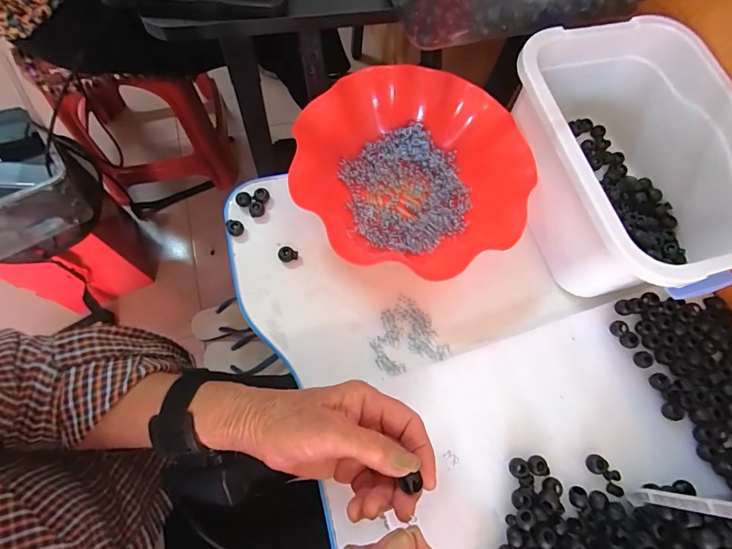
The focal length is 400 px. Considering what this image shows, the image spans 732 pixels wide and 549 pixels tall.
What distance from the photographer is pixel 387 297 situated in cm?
38.7

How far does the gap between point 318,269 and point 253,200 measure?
0.327ft

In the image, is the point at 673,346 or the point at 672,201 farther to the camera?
the point at 672,201

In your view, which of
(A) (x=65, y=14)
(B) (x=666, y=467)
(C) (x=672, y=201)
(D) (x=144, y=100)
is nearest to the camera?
(B) (x=666, y=467)

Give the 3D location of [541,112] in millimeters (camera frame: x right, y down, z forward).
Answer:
(148, -137, 336)

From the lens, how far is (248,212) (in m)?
0.410

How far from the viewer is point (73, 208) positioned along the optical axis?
2.365 feet

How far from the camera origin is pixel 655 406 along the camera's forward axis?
0.363 metres

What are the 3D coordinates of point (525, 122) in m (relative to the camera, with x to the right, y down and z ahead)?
(0.163, -0.155, 0.404)

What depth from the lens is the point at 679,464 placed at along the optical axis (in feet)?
1.135

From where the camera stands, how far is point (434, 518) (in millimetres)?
323

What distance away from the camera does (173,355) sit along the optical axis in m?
0.359

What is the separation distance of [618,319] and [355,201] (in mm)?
287

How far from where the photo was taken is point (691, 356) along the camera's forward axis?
14.80 inches

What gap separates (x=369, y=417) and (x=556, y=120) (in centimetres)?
27.7

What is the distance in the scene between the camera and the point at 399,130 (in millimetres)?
434

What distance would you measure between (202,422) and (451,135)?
366 millimetres

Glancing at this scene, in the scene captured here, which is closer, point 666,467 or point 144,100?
point 666,467

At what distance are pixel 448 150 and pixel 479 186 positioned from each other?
5.4cm

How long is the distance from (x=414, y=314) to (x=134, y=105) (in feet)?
4.090

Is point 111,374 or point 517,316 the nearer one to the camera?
point 111,374

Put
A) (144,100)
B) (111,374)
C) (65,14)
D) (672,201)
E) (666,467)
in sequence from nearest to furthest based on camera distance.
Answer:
1. (111,374)
2. (666,467)
3. (672,201)
4. (65,14)
5. (144,100)

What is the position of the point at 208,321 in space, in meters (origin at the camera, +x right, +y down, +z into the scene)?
(-0.401, 0.120, 1.010)
